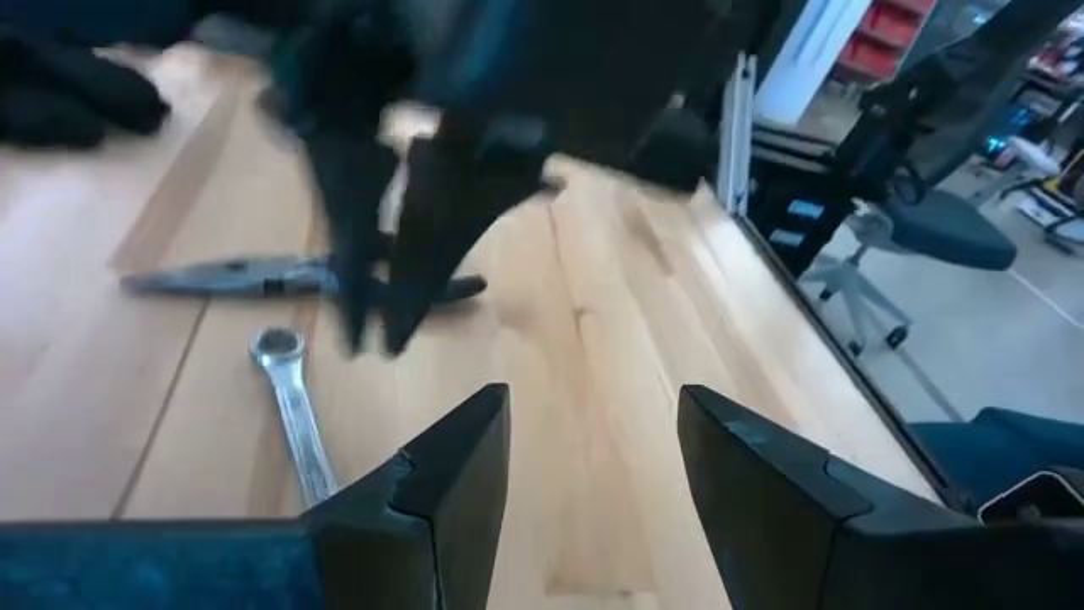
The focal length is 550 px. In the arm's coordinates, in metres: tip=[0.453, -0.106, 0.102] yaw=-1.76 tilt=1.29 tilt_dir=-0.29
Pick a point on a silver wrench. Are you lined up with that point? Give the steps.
Silver wrench: pixel (276, 348)
Spot straight below the gripper: below the image
Error right in the image ≈ -0.096 m
Error up in the image ≈ 0.096 m
Image right, in the arm's axes = (cos(yaw), sin(yaw)) = (cos(-1.76), sin(-1.76)) = (-0.188, -0.982)
Image up, in the arm's axes = (-sin(yaw), cos(yaw)) = (0.982, -0.188)
Move = error right × image right + error up × image up = -0.096 × (-0.188, -0.982) + 0.096 × (0.982, -0.188) = (0.112, 0.076) m
Goal = tip + move = (0.453, -0.106) + (0.112, 0.076) = (0.565, -0.030) m
Length of the move = √(0.112² + 0.076²) = 0.135 m
Lined up (within 0.02 m)? 0.135 ≥ 0.02, so no
